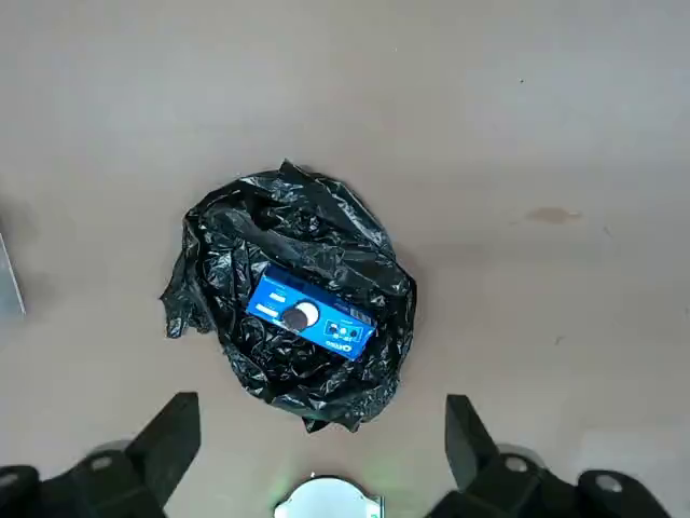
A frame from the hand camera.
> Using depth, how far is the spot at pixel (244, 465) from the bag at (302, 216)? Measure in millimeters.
Just about 476mm.
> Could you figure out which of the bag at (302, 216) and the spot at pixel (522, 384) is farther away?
Farther: the spot at pixel (522, 384)
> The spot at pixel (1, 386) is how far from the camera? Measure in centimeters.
Roughly 67.3cm from the viewpoint.
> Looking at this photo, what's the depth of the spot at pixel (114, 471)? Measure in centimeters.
I'd say 9.3cm.
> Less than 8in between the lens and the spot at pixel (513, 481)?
Yes
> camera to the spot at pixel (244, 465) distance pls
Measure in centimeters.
Roughly 72.6cm.
